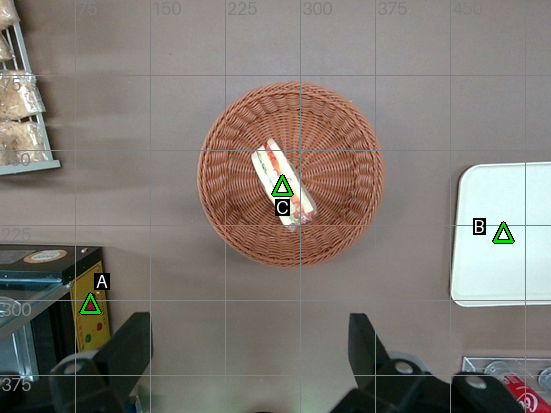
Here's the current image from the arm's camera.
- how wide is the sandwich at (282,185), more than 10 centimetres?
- No
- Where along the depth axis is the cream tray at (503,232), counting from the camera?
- 59.3 centimetres
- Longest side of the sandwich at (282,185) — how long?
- 13.6 centimetres
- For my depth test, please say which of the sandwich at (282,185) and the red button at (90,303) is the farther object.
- The red button
